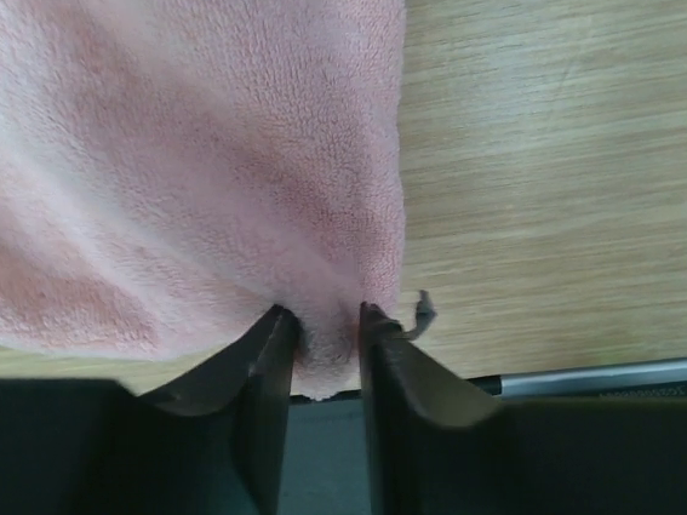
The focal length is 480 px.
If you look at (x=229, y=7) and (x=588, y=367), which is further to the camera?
(x=588, y=367)

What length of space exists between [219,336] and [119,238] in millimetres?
47

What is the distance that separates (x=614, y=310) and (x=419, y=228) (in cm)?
8.8

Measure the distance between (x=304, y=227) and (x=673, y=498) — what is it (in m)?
0.13

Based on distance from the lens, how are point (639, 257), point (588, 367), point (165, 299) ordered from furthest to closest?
point (588, 367), point (639, 257), point (165, 299)

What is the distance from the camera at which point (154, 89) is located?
0.461 ft

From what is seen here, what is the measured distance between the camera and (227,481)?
0.07m

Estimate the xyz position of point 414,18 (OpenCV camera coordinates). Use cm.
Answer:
(2.2, -7.3, 14.6)

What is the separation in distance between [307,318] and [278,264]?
19mm

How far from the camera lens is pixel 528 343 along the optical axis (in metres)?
0.20

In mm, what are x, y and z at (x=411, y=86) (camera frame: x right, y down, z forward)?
(22, -56, 155)

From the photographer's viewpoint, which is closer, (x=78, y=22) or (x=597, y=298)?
(x=78, y=22)

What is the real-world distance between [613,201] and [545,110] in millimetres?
43

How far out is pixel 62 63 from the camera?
0.14 metres

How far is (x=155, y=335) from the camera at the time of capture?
0.547 feet

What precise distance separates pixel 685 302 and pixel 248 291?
0.17 metres

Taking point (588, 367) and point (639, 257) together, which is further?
point (588, 367)

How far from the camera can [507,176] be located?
6.60 inches

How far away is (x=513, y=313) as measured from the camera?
0.637ft

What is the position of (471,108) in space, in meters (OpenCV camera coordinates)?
(0.042, -0.049, 0.157)

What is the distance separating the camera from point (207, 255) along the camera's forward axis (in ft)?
0.48

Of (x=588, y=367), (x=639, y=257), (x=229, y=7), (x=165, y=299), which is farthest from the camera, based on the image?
(x=588, y=367)

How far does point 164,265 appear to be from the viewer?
15.4 cm
